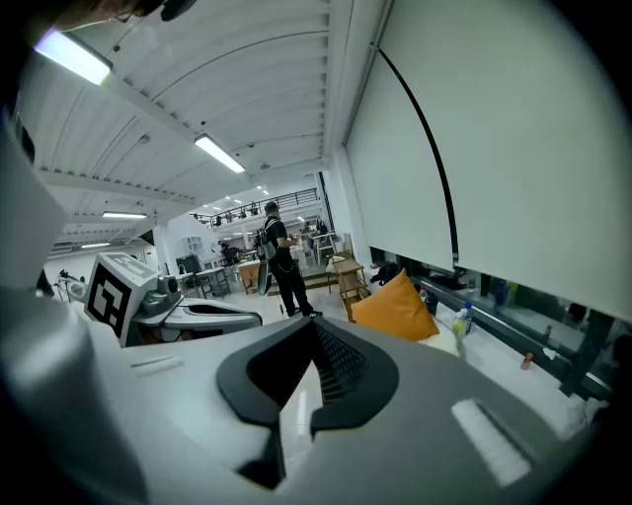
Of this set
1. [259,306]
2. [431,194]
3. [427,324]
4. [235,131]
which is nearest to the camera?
[427,324]

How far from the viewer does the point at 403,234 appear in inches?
52.18

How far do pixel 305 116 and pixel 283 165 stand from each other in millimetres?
1659

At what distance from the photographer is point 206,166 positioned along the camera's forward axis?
2.409m

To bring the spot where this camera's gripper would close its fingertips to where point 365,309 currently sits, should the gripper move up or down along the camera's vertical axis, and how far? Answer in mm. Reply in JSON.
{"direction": "down", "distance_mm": 350}

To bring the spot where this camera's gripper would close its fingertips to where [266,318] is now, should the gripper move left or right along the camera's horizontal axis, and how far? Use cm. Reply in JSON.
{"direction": "left", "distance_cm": 87.2}

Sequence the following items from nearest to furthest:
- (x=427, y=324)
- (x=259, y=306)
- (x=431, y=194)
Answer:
(x=427, y=324)
(x=431, y=194)
(x=259, y=306)

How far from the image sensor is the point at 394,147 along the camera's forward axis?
3.462 feet

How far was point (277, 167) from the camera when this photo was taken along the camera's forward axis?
3400 millimetres

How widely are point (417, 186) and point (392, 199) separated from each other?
0.432m

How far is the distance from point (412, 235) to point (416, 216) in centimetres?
18.9

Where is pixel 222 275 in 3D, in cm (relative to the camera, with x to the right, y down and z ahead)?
(-276.0, 73.8, 394.5)

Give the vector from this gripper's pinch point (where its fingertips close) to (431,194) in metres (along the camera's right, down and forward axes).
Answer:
(0.776, -0.429, 0.718)

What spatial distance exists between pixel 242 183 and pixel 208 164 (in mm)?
1243

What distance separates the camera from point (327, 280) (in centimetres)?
329.0

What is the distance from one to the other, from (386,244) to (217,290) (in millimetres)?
4434

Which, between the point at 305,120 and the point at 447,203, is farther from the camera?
the point at 305,120

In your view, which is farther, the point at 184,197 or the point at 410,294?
the point at 184,197

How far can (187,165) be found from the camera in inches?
83.00

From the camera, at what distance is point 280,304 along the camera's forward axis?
2800 mm

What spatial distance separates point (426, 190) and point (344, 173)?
74.69 inches

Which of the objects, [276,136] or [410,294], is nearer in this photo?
[410,294]

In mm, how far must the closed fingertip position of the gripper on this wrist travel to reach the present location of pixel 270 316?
2720

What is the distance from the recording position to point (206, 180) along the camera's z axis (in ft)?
9.866

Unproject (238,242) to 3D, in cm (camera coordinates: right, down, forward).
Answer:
(-269.8, -29.5, 481.7)

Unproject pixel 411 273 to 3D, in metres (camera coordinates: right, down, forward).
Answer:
(1.139, 0.278, 1.610)

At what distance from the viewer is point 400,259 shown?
160.1cm
